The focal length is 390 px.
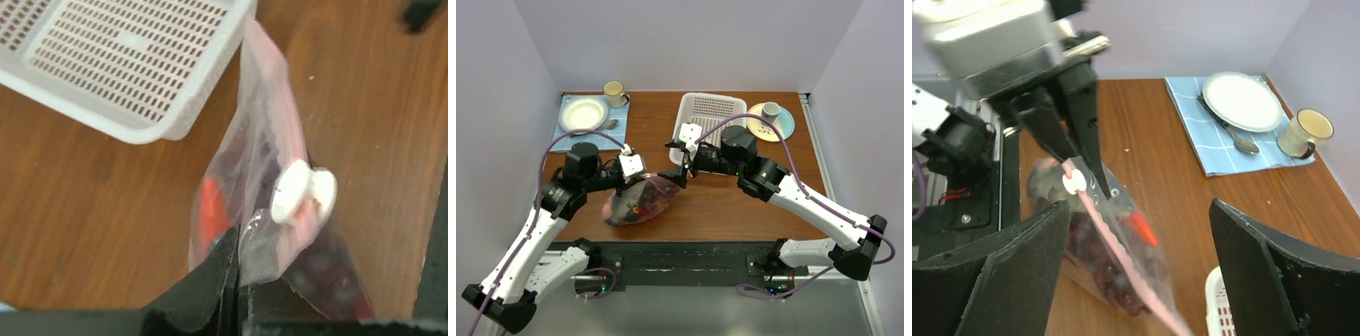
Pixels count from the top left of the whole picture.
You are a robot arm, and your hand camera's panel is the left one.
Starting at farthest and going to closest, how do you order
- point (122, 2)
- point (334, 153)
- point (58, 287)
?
1. point (122, 2)
2. point (58, 287)
3. point (334, 153)

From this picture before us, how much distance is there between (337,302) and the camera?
1.174 ft

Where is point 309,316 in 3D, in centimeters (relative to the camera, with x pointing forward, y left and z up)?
(3.3, -0.7, -1.3)

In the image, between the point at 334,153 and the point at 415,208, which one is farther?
the point at 334,153

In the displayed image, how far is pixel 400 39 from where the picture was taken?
0.426 meters

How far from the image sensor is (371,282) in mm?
358

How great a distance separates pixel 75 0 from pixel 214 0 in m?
0.203

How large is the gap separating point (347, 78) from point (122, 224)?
11.97 inches

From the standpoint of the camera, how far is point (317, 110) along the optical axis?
1.396 ft

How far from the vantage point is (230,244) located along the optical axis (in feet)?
0.403

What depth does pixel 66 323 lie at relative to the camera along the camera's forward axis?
3.4 cm

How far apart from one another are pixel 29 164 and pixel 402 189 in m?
0.440

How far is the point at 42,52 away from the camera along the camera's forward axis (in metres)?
0.547

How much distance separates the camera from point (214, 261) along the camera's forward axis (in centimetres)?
10.8

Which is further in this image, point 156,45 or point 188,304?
point 156,45

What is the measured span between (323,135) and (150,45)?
0.830 ft

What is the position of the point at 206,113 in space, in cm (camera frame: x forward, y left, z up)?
(46.1, 2.0, 6.4)
